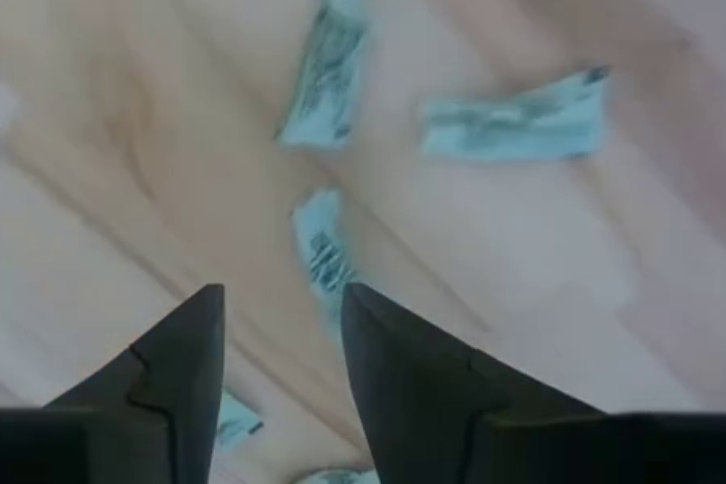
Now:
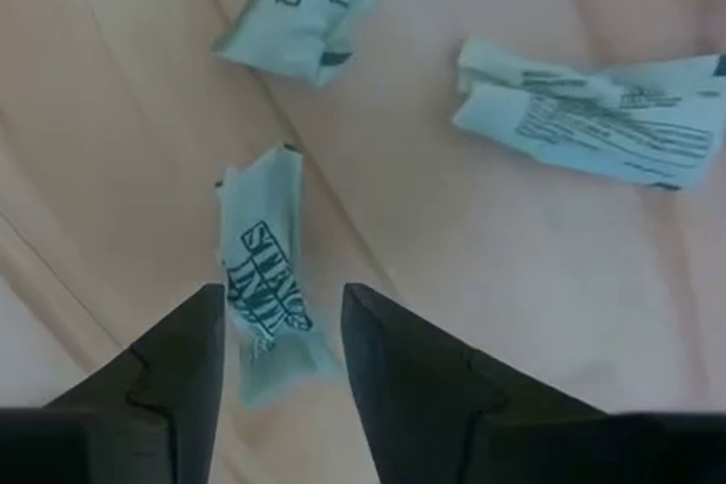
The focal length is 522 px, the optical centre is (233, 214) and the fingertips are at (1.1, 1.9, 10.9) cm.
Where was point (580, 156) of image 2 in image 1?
[510, 152]
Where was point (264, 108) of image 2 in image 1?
[310, 166]
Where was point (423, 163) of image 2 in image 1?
[413, 177]
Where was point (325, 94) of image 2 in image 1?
[344, 151]
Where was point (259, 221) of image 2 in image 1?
[319, 231]
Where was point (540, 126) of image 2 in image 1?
[478, 141]
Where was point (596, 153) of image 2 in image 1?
[520, 147]
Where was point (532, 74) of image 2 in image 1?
[464, 113]
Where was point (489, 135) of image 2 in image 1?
[447, 154]
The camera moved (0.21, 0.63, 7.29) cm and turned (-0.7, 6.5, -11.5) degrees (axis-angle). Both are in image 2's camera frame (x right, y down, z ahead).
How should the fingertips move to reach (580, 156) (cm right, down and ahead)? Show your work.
Match in image 1: (510, 152)
Lens distortion: small
Without the rotation = (510, 152) rotated by (0.7, -6.5, 11.5) degrees = (446, 197)
Parallax in x = 446 − 580 = -134 px
Pixels from centre = 446 − 233 = 213 px
Depth = (focal length × move right − pixels from centre × move ahead) ÷ parallax = (522 × 0.21 − 213 × 7.29) ÷ (-134) = (109.62 − 1552.77) ÷ (-134) = -1443.15 ÷ (-134) = 10.8 cm
Right of the camera = (x − centre x) × depth ÷ focal length = (580 − 233) × 10.8 ÷ 522 = 7.2 cm
Down from the camera = (y − centre y) × depth ÷ focal length = (156 − 214) × 10.8 ÷ 522 = -1.2 cm
Offset = (right, down, depth) − fingertips = (7.2, -1.2, 10.8) − (1.1, 1.9, 10.9) = (6.1, -3.1, -0.1) cm
Between the fingers? no
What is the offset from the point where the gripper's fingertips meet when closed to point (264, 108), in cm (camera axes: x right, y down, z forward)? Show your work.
Match in image 1: (310, 166)
Lens distortion: small
Without the rotation = (310, 166) rotated by (0.7, -6.5, 11.5) degrees = (259, 170)
Parallax in y = 170 − 108 = 62 px
Pixels from centre = 170 − 214 = -44 px
Depth = (focal length × move down − pixels from centre × move ahead) ÷ parallax = (522 × 0.63 − (-44) × 7.29) ÷ 62 = (328.86 − (-320.76)) ÷ 62 = 649.62 ÷ 62 = 10.5 cm
Right of the camera = (x − centre x) × depth ÷ focal length = (264 − 233) × 10.5 ÷ 522 = 0.6 cm
Down from the camera = (y − centre y) × depth ÷ focal length = (108 − 214) × 10.5 ÷ 522 = -2.1 cm
Offset = (right, down, depth) − fingertips = (0.6, -2.1, 10.5) − (1.1, 1.9, 10.9) = (-0.5, -4.0, -0.4) cm
Between the fingers? no
